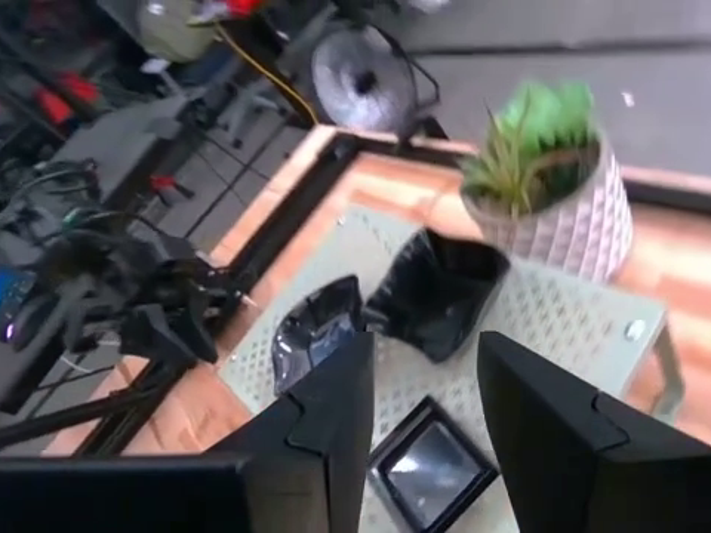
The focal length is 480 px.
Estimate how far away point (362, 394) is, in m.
0.082
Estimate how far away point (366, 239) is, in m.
0.454
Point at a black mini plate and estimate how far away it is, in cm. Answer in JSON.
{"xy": [431, 473], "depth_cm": 27.1}
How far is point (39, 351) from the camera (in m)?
0.903
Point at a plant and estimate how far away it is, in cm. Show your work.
Location: (528, 169)
Edge pixels: (482, 150), (596, 150)
Apparent size = 596 - 482 = 114 px
Real size ≈ 8.8 cm
Distance from the camera = focal length · real size / apparent size = 480 · 8.8 / 114 = 37.1 cm
